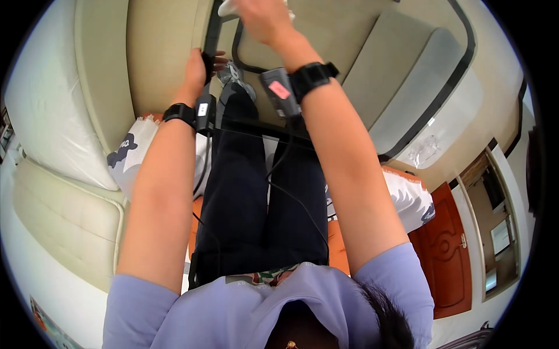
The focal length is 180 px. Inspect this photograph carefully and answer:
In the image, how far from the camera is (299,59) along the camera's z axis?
0.638ft

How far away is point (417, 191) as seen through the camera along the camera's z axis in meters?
1.069

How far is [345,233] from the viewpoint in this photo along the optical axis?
0.203 m

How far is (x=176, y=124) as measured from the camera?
235mm

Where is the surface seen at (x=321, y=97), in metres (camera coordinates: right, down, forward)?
(0.068, -0.094, 0.204)

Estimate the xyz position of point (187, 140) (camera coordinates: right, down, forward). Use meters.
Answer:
(-0.120, -0.047, 0.244)

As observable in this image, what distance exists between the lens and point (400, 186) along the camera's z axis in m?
1.050

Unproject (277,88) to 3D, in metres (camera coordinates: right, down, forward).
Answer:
(0.012, -0.105, 0.206)

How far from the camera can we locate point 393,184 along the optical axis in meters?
1.055

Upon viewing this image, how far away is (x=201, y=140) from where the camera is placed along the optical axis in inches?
27.46

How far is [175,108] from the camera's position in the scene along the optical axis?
0.247 m

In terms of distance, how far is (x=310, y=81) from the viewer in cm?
20.0
